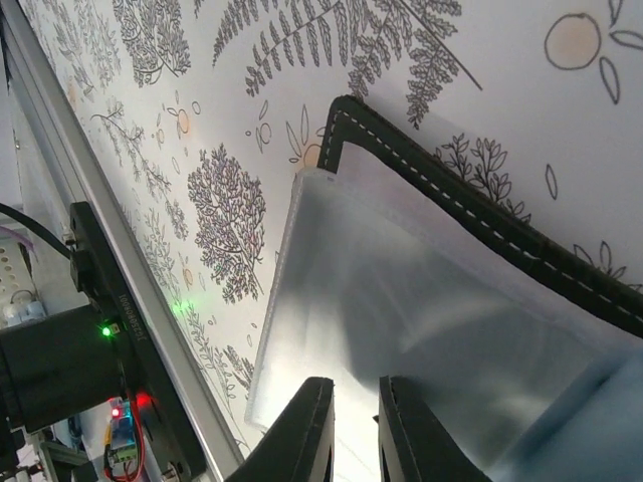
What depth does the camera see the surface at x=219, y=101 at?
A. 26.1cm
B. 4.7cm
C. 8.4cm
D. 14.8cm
D.
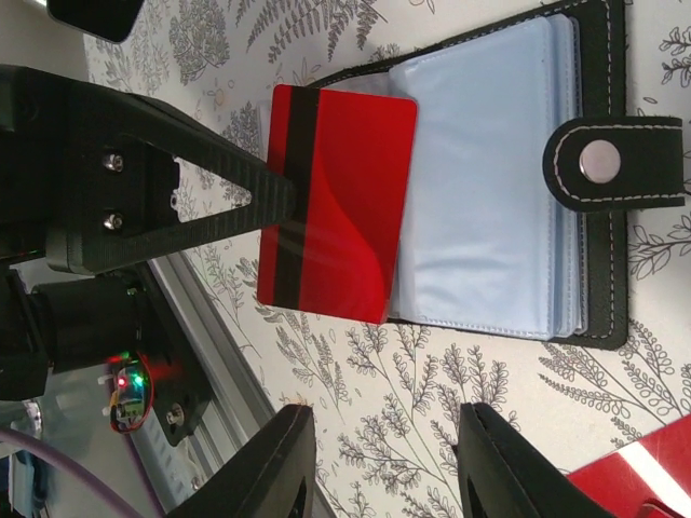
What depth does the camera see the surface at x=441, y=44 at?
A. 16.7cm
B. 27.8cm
A.
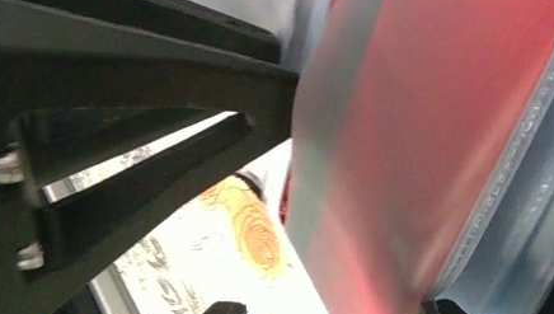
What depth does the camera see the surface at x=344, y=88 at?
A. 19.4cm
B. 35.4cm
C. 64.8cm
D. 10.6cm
D.
